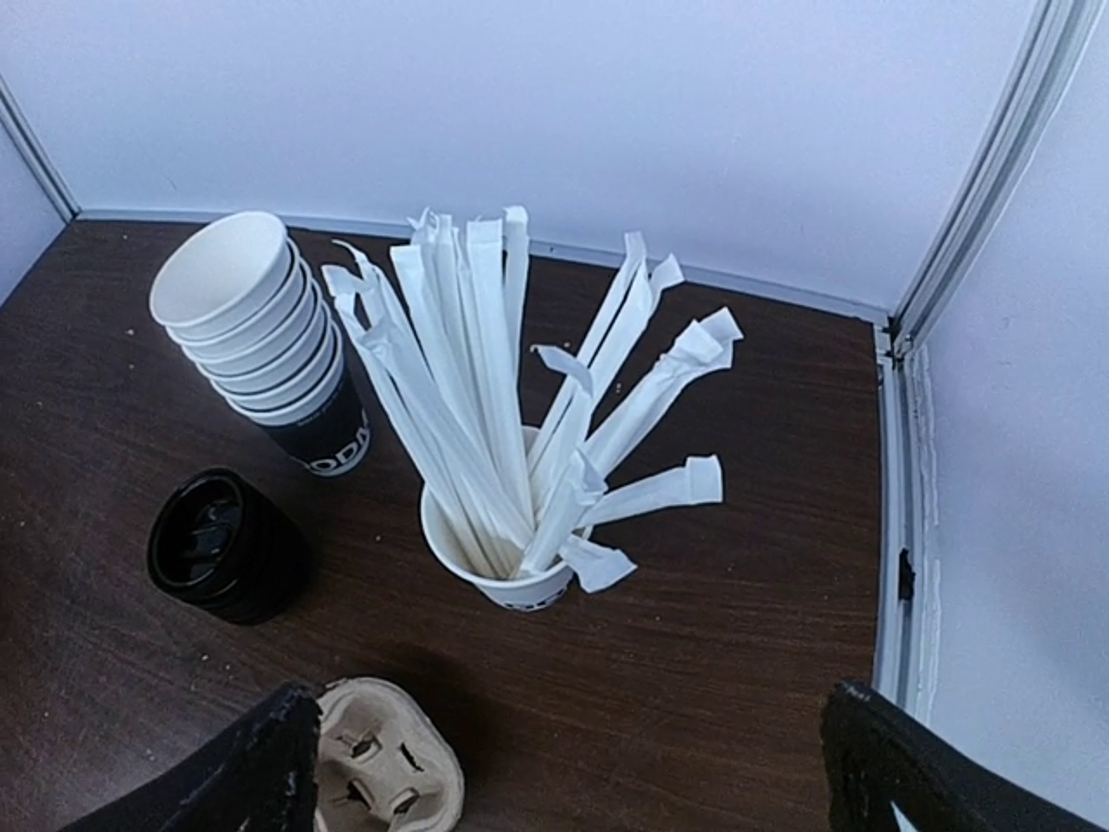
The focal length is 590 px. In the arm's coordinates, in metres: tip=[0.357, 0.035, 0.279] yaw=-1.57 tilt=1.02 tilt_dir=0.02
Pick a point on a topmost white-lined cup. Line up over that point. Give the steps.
Topmost white-lined cup: at (229, 267)
Where the gripper would land: (583, 755)
Gap right in the image ≈ -0.197 m
Gap up in the image ≈ 0.230 m
Image right, in the arm's axes = (cos(yaw), sin(yaw)) = (cos(-1.57), sin(-1.57)) = (0.001, -1.000)
Image up, in the arm's axes = (-sin(yaw), cos(yaw)) = (1.000, 0.001)
Move = gap right × image right + gap up × image up = -0.197 × (0.001, -1.000) + 0.230 × (1.000, 0.001) = (0.230, 0.197) m
Goal = tip + move = (0.357, 0.035) + (0.230, 0.197) = (0.587, 0.232) m
Distance to move = √(0.230² + 0.197²) = 0.303 m
Lined up before the move (within 0.02 m)? 0.303 ≥ 0.02, so no
